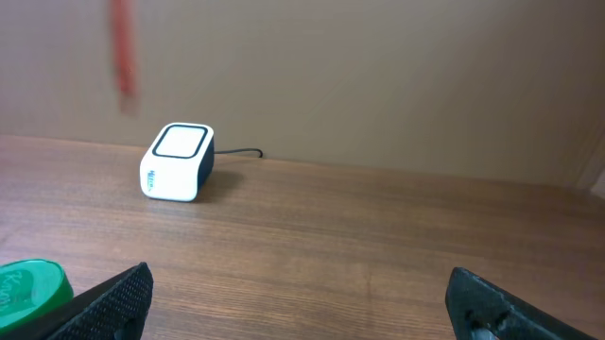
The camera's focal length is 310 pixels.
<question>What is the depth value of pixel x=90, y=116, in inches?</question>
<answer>25.2 in</answer>
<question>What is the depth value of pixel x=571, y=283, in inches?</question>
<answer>14.6 in</answer>
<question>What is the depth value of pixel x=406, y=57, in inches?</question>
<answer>21.3 in</answer>
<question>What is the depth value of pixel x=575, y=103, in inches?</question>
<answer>21.6 in</answer>
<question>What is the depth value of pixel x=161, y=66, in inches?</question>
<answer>22.9 in</answer>
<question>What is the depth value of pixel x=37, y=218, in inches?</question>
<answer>16.2 in</answer>
